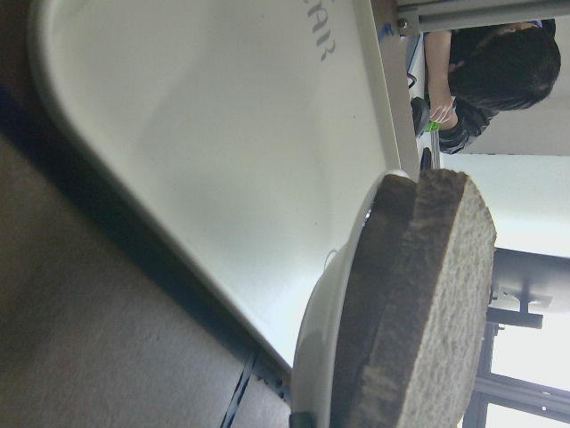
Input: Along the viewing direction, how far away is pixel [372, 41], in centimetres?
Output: around 35.8 cm
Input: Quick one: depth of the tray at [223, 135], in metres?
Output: around 0.196 m
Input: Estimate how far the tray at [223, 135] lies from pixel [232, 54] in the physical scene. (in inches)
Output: around 1.5 in
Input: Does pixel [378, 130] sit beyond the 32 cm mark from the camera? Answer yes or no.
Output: yes
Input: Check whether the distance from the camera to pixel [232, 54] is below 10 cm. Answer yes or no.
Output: no
